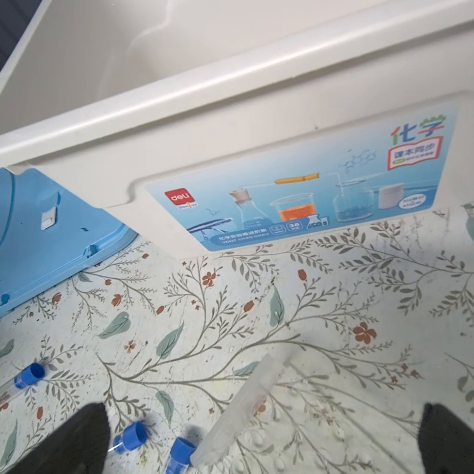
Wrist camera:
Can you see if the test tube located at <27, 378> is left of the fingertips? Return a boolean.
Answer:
True
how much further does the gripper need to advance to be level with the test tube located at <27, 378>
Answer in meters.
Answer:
Still 0.145 m.
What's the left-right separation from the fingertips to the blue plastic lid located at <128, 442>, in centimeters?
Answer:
9.6 cm to the left, more or less.
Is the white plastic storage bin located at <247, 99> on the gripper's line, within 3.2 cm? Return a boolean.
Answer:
False
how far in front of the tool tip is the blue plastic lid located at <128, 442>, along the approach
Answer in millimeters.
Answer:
86 mm or so.
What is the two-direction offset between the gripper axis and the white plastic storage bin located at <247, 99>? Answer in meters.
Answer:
The alignment correction needed for the white plastic storage bin located at <247, 99> in the tool frame is 0.005 m to the left and 0.073 m up.
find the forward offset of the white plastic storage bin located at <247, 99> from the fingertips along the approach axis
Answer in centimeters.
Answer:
The white plastic storage bin located at <247, 99>: 9.5 cm.
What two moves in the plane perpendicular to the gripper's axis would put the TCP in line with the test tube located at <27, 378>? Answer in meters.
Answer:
To line the gripper up with the test tube located at <27, 378> in its own frame, it should move 0.206 m to the left and 0.147 m down.
